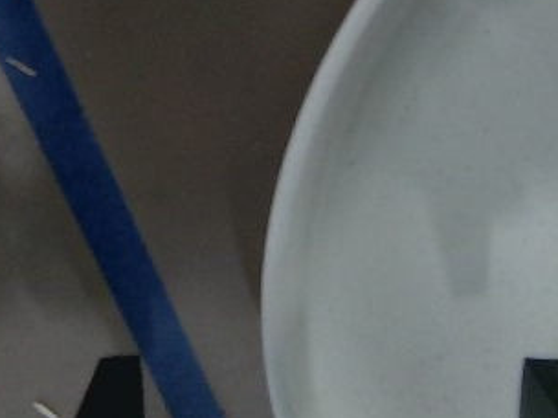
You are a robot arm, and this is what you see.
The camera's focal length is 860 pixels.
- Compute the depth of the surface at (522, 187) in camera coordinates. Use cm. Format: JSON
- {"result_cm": 19.2}
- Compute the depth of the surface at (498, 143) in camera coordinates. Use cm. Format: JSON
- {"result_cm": 18.7}
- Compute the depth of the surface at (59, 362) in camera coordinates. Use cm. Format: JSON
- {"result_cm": 19.0}
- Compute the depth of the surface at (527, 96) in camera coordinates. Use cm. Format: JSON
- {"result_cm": 18.4}
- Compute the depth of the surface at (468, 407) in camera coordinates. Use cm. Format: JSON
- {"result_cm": 21.4}
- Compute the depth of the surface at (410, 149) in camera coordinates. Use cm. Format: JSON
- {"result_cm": 18.4}
